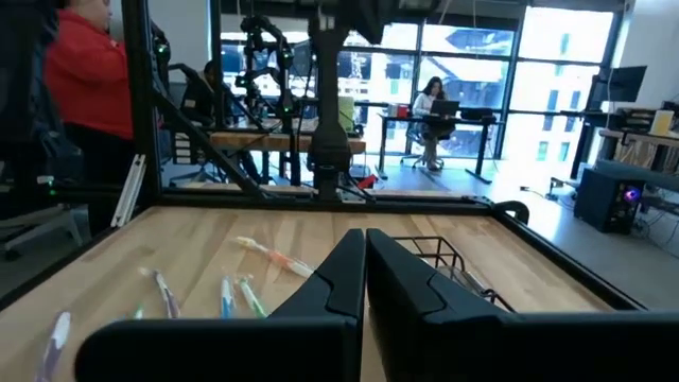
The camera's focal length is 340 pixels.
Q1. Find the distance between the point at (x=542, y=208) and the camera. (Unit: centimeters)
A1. 333.4

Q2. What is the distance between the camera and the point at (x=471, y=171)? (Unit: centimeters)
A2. 432.4

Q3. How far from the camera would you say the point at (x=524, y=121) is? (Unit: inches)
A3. 179.0

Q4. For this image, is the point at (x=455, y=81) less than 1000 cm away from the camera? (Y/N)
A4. Y

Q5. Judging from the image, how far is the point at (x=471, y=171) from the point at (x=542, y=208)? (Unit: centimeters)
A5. 111.5

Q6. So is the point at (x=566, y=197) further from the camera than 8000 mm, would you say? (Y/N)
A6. N

